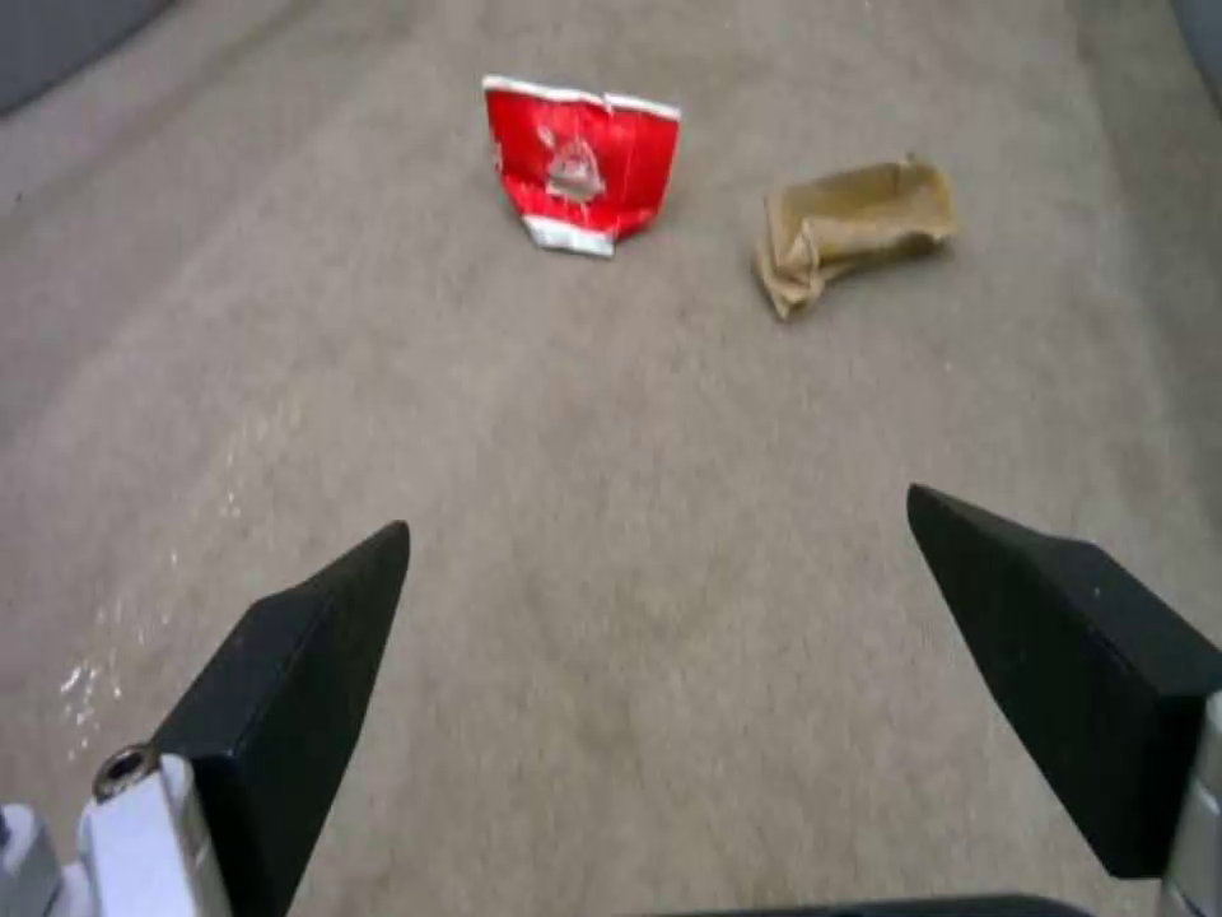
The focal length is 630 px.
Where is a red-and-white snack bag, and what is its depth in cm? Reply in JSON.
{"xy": [578, 164], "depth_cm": 52.8}
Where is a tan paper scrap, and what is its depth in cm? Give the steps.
Position in the image: (849, 226)
Edges: (754, 267), (944, 179)
Size in pixels = √((944 - 754)² + (267 - 179)²) = 209 px
Real size ≈ 17.1 cm
Depth = focal length · real size / size in pixels = 630 · 17.1 / 209 = 51.5 cm
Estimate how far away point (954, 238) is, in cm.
55.8
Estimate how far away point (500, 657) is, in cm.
34.5
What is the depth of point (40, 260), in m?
0.52
